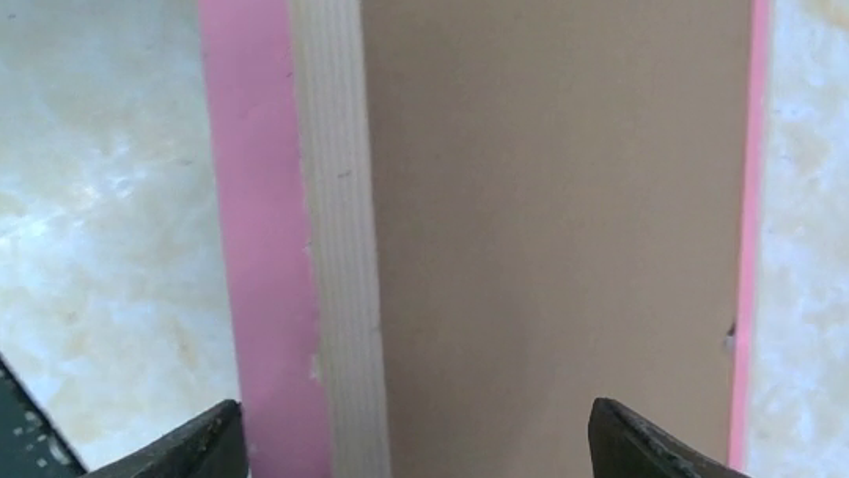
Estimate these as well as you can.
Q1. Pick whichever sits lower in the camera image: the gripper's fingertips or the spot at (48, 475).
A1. The spot at (48, 475)

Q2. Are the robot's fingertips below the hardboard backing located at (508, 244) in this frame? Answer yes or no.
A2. Yes

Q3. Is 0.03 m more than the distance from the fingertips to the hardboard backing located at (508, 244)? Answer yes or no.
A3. No

